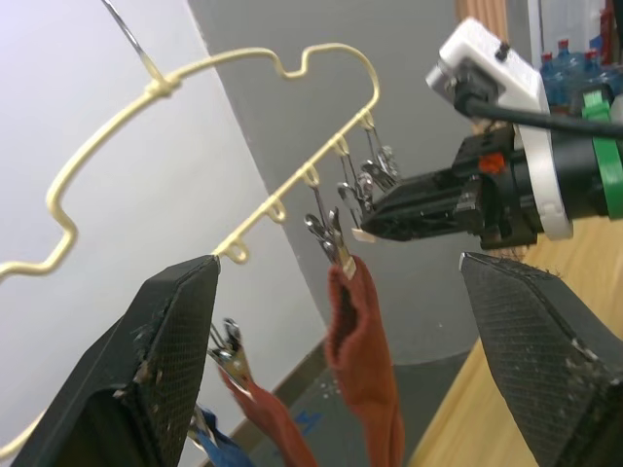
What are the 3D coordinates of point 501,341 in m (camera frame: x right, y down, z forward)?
(0.044, 0.025, 0.084)

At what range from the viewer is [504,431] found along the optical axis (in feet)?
1.00

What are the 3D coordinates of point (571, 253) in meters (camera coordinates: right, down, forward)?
(0.313, 0.029, 0.439)

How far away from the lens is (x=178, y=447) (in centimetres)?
7.3

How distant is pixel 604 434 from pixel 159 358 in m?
0.07

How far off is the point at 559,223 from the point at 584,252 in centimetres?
32.0

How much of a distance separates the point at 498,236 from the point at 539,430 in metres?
0.15

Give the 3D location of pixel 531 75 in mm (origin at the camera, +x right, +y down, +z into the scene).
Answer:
(103, -70, 171)

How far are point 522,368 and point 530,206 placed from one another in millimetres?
137

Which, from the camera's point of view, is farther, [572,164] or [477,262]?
[572,164]

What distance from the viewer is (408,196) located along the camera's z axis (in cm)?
21.4

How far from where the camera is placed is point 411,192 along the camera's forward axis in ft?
0.70

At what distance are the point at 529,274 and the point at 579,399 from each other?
0.083 feet

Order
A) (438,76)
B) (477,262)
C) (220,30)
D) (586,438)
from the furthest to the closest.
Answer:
(220,30) > (438,76) > (477,262) > (586,438)

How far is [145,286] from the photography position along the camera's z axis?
7.8 cm

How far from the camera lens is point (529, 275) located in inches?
3.06

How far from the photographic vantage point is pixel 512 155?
191 millimetres

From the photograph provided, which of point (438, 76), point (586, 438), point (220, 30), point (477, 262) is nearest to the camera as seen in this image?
point (586, 438)

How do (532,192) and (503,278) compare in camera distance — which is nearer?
(503,278)

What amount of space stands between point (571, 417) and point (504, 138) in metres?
0.17

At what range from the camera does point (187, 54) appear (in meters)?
0.87

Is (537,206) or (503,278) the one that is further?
(537,206)

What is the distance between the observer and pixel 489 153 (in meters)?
0.19
